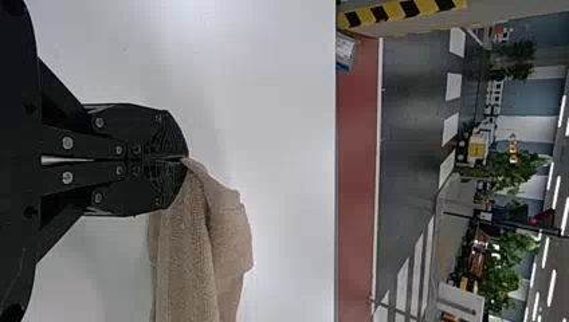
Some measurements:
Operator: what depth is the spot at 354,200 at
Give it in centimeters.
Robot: About 270.7 centimeters
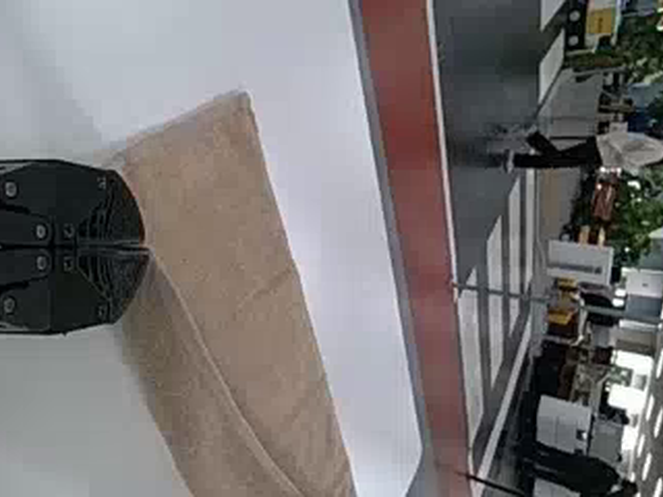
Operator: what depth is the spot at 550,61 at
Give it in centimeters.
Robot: About 675.3 centimeters
